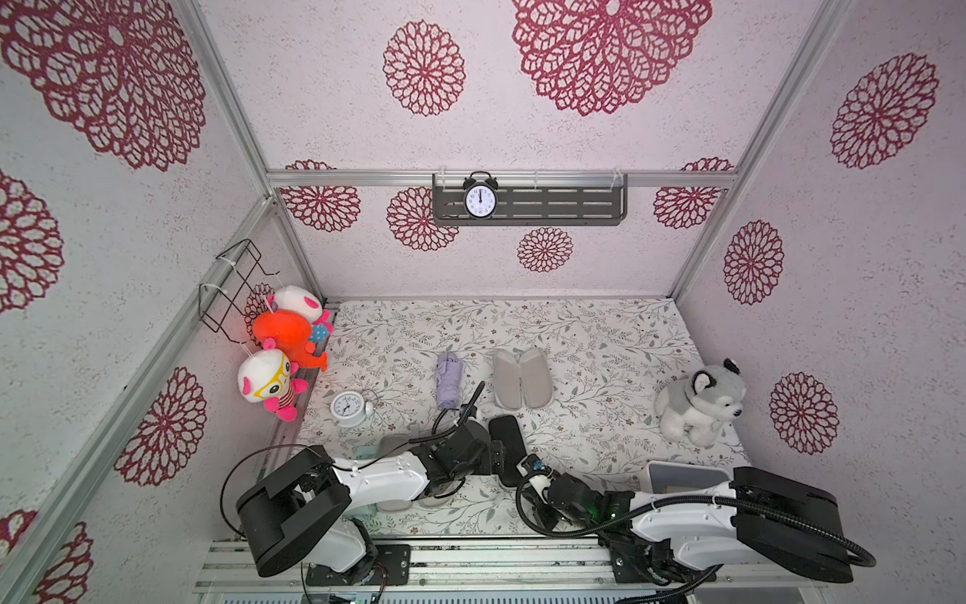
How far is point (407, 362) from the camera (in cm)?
108.1
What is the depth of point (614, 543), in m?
0.627
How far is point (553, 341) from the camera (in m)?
1.133
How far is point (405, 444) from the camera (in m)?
0.728
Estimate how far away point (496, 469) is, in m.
0.787
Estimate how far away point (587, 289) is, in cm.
127.6
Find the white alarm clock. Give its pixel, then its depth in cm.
(349, 409), 94.7 cm
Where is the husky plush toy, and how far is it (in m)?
(692, 409), 0.860 m
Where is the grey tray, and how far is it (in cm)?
(657, 474), 82.0 cm
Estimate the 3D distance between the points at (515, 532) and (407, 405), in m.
0.405
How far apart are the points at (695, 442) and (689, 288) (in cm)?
53.2
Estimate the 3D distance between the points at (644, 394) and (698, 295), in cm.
41.7
